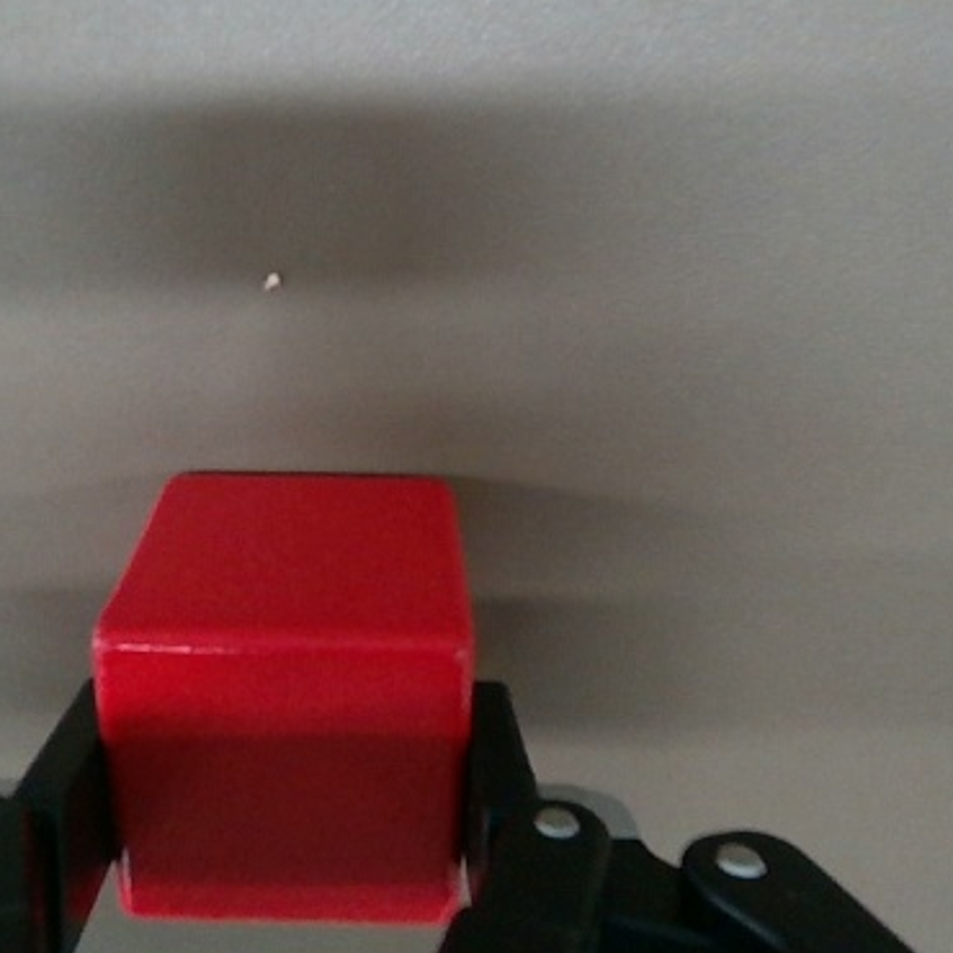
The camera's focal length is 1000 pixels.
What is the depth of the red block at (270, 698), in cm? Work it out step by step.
Real size ≈ 4.9 cm
Opposite edges: (99, 698), (470, 698)
Size in the image = 470 - 99 = 371 px
Depth = focal length * real size / size in the image = 1000 * 4.9 / 371 = 13.2 cm
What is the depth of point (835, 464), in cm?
17.2
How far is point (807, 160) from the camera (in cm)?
15.6
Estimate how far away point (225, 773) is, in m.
0.135
